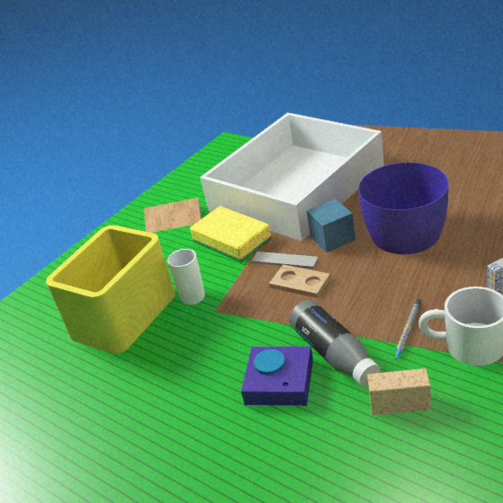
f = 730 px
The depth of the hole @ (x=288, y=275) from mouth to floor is 7 mm.
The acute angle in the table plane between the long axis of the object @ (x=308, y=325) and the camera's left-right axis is 60 degrees.
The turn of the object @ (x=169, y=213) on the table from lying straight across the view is 5 degrees.
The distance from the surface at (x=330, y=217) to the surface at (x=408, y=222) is 120 mm.
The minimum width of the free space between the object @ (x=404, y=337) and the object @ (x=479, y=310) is 26 mm.
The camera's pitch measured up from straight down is 54 degrees.
